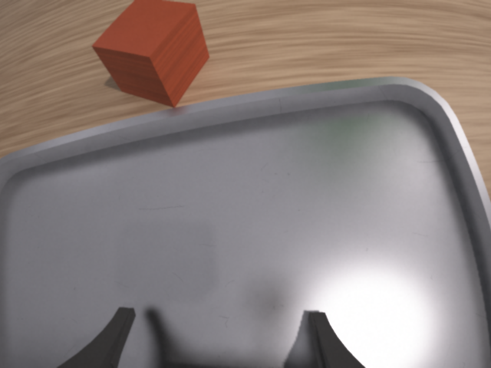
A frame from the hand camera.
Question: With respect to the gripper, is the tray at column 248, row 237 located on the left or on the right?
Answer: right

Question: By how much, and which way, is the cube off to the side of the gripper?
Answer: left by 33 mm

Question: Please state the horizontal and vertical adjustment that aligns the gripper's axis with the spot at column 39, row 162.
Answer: left by 122 mm, up by 50 mm

